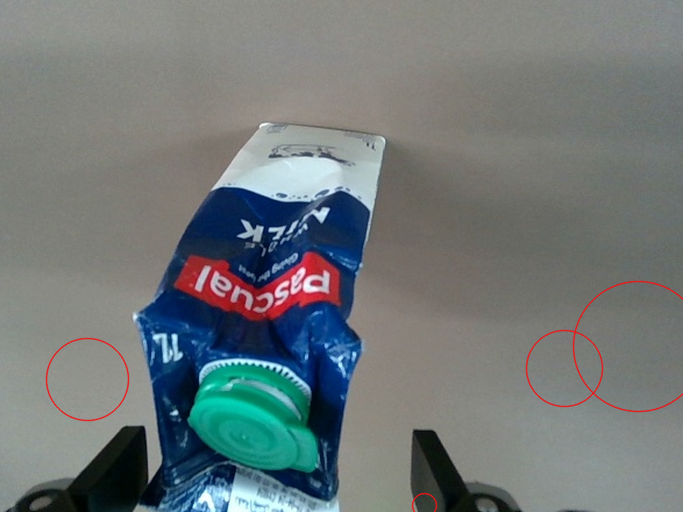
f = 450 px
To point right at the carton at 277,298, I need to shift 0.0 inches to the left and 2.2 inches up.
